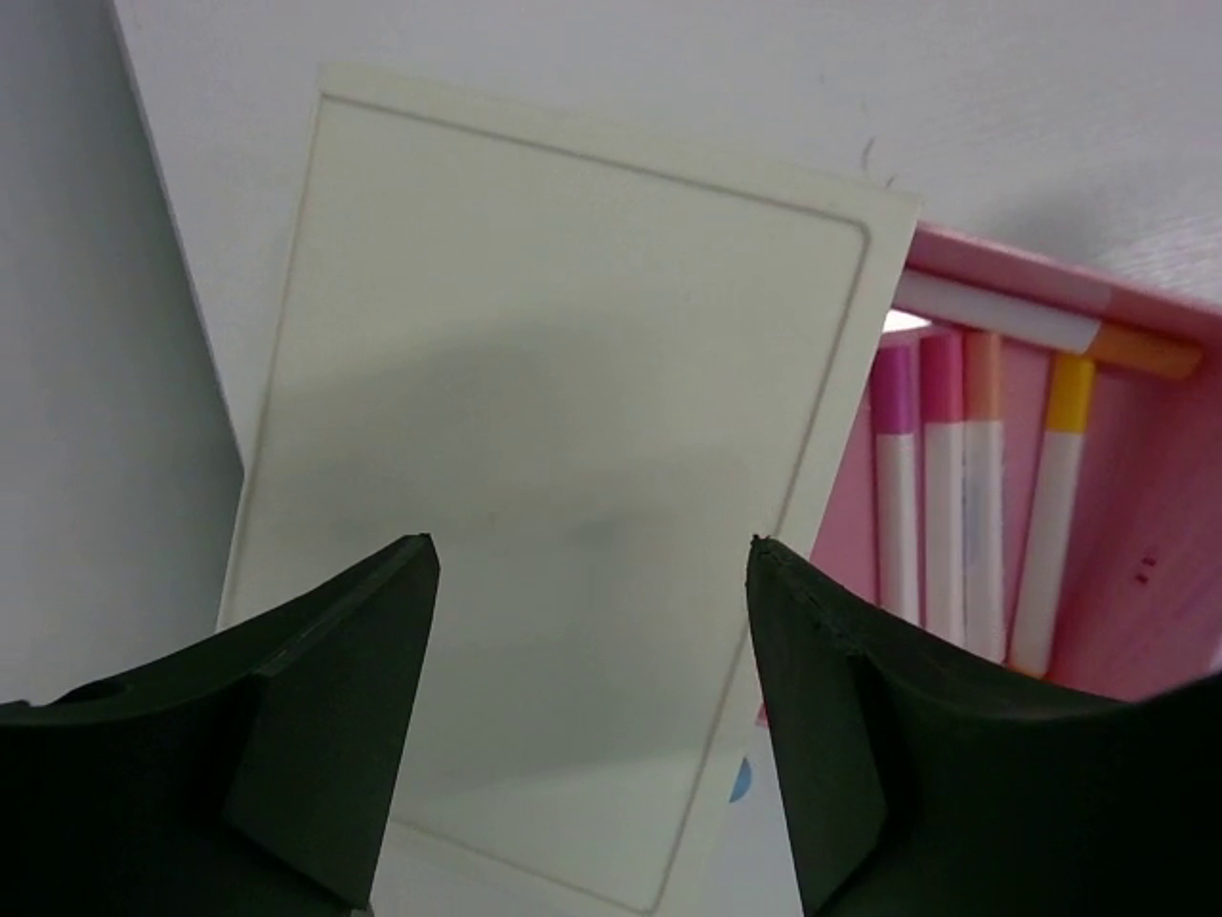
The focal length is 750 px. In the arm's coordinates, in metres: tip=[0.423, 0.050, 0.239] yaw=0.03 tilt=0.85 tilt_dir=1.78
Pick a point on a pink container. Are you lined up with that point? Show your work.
Pink container: pixel (1146, 518)
Spot straight below the gripper: (638, 514)
Offset right in the picture ≈ 0.156 m
Offset up in the picture ≈ -0.007 m
Picture right, in the arm's axes = (cos(yaw), sin(yaw)) = (cos(0.03), sin(0.03)) = (1.000, 0.030)
Picture up, in the arm's axes = (-sin(yaw), cos(yaw)) = (-0.030, 1.000)
Move = offset right · picture right + offset up · picture up = 0.156 · (1.000, 0.030) + (-0.007) · (-0.030, 1.000) = (0.156, -0.002) m
Target = tip + move = (0.423, 0.050) + (0.156, -0.002) = (0.579, 0.048) m
Length of the move = √(0.156² + (-0.002)²) = 0.156 m
Lined up (within 0.02 m)? 0.156 ≥ 0.02, so no
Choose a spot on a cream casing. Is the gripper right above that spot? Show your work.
Cream casing: pixel (556, 423)
Spot straight below the gripper: (638, 514)
Offset right in the picture ≈ -0.023 m
Offset up in the picture ≈ 0.026 m
Picture right, in the arm's axes = (cos(yaw), sin(yaw)) = (cos(0.03), sin(0.03)) = (1.000, 0.030)
Picture up, in the arm's axes = (-sin(yaw), cos(yaw)) = (-0.030, 1.000)
Move = offset right · picture right + offset up · picture up = -0.023 · (1.000, 0.030) + 0.026 · (-0.030, 1.000) = (-0.024, 0.025) m
Target = tip + move = (0.423, 0.050) + (-0.024, 0.025) = (0.399, 0.075) m
Length of the move = √((-0.024)² + 0.025²) = 0.035 m
Lined up (within 0.02 m)? 0.035 ≥ 0.02, so no
